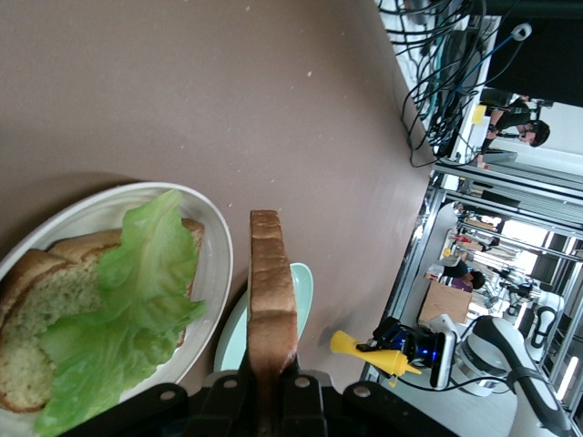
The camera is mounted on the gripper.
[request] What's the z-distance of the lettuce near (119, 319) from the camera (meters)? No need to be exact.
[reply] About 0.23 m
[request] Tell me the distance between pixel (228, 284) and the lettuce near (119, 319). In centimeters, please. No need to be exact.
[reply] About 13 cm
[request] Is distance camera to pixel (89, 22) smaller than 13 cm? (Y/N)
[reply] N
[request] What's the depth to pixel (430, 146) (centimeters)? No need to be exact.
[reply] About 115 cm
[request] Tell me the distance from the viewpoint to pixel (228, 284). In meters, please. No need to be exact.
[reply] About 0.34 m
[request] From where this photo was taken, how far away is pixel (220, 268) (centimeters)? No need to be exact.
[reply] About 33 cm
